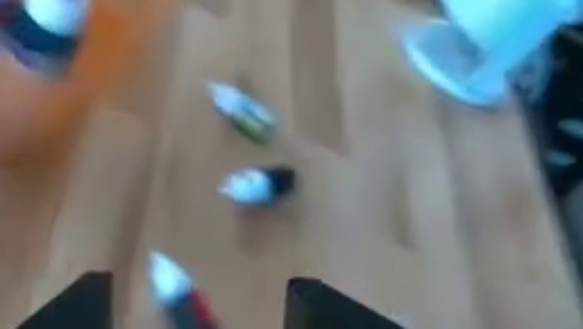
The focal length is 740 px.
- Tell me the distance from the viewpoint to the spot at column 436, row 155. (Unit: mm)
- Approximately 582 millimetres.
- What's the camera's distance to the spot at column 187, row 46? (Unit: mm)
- Approximately 514 millimetres.
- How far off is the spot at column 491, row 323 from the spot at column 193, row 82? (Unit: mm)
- Approximately 241 millimetres.
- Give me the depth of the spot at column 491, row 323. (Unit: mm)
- Approximately 483 millimetres.
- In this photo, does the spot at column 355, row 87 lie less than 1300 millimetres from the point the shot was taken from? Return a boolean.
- True
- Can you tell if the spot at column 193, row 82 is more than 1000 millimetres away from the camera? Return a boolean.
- False
